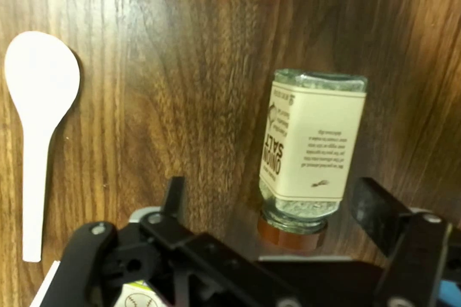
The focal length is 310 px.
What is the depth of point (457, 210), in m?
0.258
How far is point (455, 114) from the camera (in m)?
0.229
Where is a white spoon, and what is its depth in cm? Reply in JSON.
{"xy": [41, 64], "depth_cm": 16.9}
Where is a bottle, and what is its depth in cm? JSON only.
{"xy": [316, 98], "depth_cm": 16.3}
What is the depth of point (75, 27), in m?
0.174
